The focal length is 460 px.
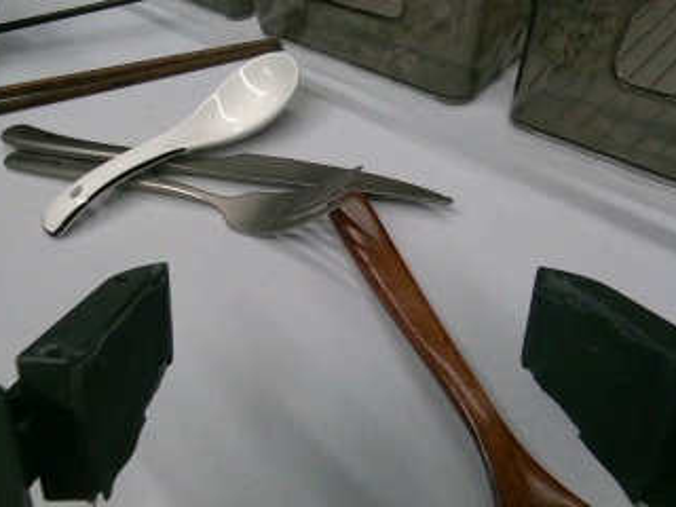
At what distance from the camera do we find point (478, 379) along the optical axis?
0.444ft

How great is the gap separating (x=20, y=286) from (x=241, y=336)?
0.096m

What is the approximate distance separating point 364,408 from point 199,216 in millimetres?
103

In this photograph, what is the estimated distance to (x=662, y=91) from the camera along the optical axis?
165 millimetres

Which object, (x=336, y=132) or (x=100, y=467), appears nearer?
(x=100, y=467)

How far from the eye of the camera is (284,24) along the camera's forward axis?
0.263 metres

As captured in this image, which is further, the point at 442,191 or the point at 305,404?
the point at 442,191

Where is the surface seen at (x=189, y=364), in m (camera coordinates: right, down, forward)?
(-0.048, 0.036, 0.144)

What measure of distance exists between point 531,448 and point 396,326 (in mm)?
49

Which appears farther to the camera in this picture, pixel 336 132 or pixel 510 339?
pixel 336 132

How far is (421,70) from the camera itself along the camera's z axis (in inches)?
8.64

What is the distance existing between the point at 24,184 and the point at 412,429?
0.207 metres

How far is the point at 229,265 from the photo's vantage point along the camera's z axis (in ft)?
0.553

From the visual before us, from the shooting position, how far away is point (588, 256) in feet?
0.522

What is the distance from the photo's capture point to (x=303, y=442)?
0.126m

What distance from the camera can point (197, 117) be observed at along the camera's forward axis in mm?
211

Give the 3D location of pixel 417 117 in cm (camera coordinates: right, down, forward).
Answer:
(3.6, -6.3, 21.6)
